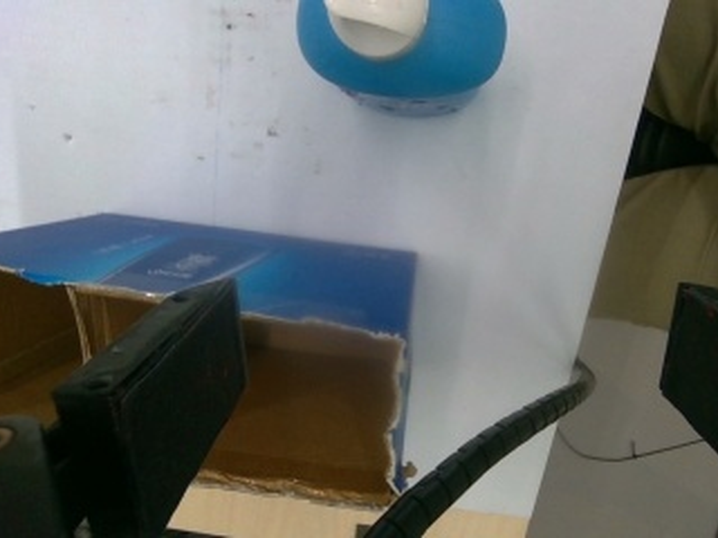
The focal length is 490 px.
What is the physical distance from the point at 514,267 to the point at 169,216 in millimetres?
276

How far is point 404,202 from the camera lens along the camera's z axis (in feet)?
1.22

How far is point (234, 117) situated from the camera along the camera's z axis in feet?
1.23

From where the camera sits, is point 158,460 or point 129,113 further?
point 129,113

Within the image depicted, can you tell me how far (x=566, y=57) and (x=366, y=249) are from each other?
0.20 m

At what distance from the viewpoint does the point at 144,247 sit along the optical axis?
304mm

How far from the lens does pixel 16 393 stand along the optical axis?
1.041 feet

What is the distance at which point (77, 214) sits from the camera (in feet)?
1.34

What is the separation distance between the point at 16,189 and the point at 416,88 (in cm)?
36.6

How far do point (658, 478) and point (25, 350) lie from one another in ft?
4.62

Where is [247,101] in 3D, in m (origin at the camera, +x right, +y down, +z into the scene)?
(-0.081, -0.125, 0.371)

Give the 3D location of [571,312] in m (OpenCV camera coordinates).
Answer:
(0.172, 0.035, 0.380)

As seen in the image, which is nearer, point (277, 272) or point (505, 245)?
point (277, 272)

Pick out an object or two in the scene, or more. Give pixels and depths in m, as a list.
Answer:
- box (265, 370): 0.367 m

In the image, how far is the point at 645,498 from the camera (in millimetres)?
1212

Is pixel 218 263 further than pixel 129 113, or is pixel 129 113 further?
pixel 129 113

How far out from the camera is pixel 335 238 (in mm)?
390

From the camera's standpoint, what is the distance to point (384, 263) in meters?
0.34
